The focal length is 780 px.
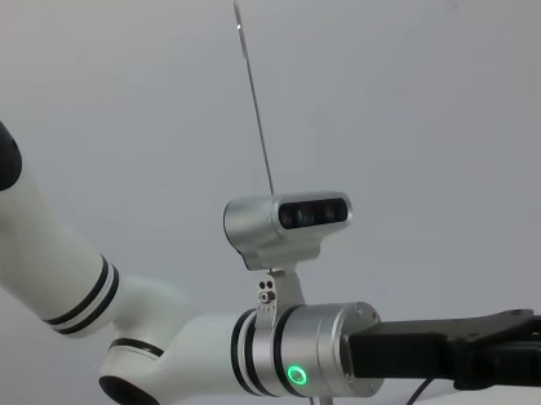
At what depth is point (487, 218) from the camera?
35.35 inches

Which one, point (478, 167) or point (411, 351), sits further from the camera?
point (478, 167)

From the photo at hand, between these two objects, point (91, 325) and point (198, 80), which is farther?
point (198, 80)

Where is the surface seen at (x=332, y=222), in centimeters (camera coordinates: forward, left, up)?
(58.3, -4.6, -1.5)

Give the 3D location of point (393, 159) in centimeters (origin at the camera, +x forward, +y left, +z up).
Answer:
(88.3, -13.8, 4.9)

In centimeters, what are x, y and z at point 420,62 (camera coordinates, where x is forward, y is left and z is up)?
(88.6, -16.8, 15.8)

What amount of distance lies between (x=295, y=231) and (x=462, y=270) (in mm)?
398

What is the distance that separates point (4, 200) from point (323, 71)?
0.458 metres

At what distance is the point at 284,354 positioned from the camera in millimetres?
542

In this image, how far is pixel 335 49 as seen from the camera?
87.4 centimetres

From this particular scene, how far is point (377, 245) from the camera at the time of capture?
2.892 ft

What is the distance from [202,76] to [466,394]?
0.463 m

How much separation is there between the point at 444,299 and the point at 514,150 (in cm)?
18.9

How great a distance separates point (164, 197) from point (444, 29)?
368 millimetres

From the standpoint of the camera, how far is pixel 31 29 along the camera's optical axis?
32.83 inches

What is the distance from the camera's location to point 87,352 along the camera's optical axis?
844 millimetres

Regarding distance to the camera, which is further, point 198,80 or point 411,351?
point 198,80

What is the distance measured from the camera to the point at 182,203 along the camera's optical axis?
85.4cm

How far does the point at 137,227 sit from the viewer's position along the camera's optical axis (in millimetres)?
848

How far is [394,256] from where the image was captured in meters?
0.884

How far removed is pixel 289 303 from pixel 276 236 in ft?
0.174
